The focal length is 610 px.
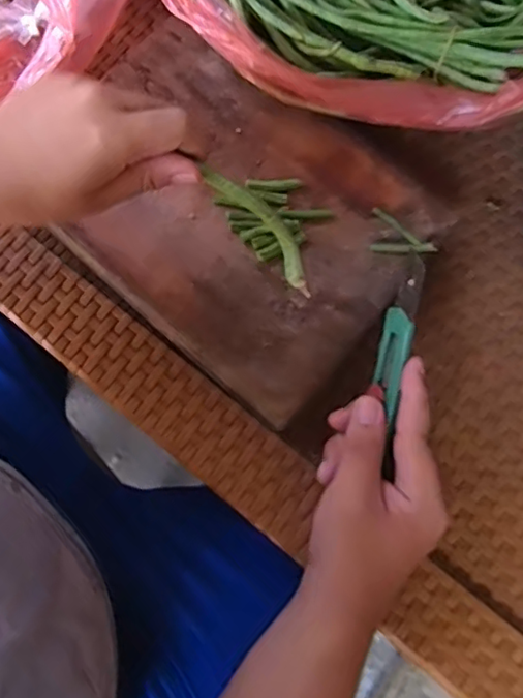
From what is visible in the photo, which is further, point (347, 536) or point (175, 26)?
point (175, 26)

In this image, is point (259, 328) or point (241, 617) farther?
point (241, 617)

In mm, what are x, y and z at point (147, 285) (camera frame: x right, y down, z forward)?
(-88, -50, 454)

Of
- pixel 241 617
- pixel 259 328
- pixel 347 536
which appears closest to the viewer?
pixel 347 536

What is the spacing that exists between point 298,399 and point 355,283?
0.325ft

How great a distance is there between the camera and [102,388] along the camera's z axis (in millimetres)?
470

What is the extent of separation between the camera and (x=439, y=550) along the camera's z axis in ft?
1.688

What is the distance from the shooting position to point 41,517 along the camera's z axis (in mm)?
463

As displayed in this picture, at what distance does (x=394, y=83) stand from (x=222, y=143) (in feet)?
0.456

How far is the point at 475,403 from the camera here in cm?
52.6

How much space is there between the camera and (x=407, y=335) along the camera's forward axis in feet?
1.328

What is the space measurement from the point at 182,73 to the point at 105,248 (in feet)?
0.540

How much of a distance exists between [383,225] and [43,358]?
337 millimetres

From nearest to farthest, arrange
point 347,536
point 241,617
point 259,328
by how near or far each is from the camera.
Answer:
1. point 347,536
2. point 259,328
3. point 241,617

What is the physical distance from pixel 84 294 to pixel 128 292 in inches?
1.74

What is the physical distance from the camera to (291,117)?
48.4 centimetres

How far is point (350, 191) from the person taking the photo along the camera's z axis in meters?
0.492

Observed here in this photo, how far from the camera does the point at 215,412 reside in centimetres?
48.3

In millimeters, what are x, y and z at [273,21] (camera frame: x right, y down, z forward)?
(10, -232, 397)

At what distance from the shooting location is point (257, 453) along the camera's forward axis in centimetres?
48.7

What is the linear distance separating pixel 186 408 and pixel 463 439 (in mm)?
216

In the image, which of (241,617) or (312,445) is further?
(241,617)

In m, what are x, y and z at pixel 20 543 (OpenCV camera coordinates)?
(-0.159, 0.122, 0.413)
